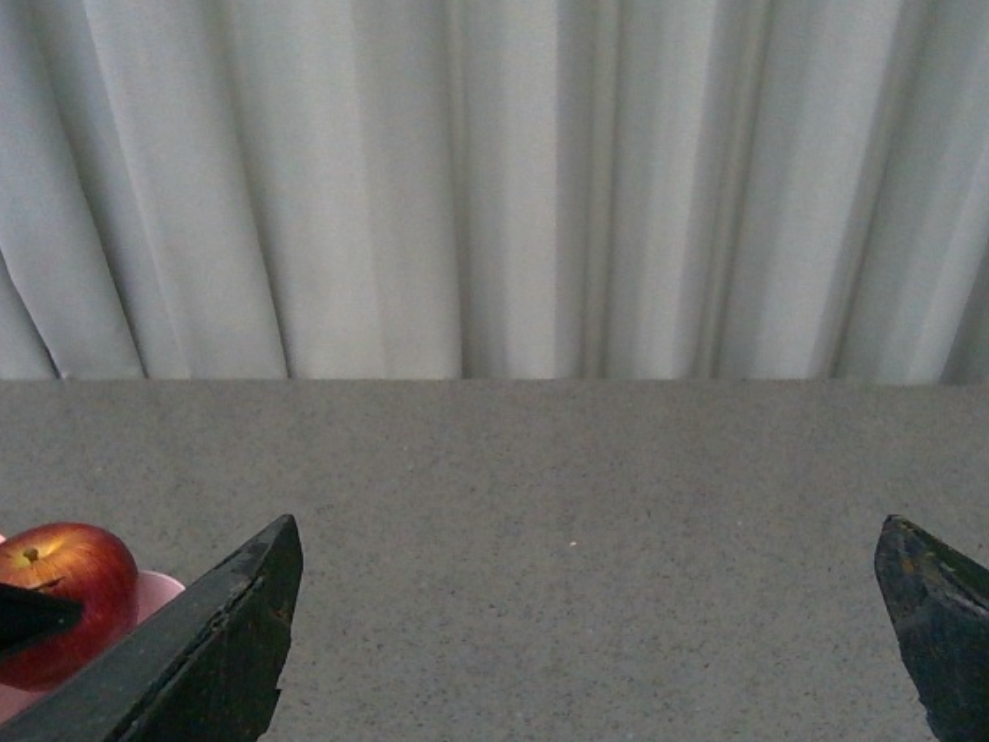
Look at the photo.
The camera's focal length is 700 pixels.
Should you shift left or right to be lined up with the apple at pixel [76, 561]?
left
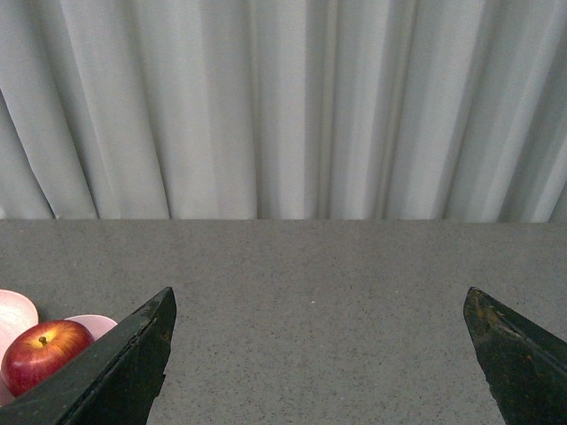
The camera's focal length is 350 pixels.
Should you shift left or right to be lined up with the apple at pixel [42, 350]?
left
